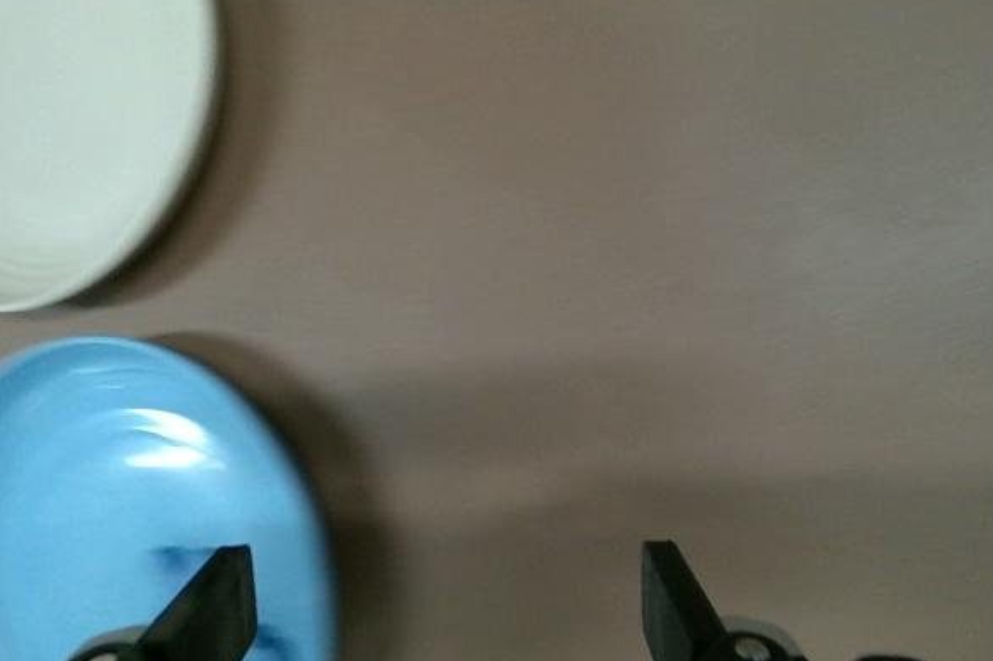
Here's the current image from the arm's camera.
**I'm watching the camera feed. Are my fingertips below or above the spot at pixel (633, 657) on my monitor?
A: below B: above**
B

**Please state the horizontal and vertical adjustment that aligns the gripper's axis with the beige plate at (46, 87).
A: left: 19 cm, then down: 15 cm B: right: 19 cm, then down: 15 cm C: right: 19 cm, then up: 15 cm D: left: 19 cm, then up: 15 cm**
D

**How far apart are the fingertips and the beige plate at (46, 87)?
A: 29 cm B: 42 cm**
A

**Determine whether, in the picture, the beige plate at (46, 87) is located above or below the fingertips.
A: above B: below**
A

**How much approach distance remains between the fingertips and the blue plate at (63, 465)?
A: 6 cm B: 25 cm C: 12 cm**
C

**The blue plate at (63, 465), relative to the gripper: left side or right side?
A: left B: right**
A

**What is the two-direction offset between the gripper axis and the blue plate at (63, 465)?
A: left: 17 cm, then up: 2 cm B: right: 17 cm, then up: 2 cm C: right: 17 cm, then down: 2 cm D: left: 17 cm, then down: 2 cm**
D

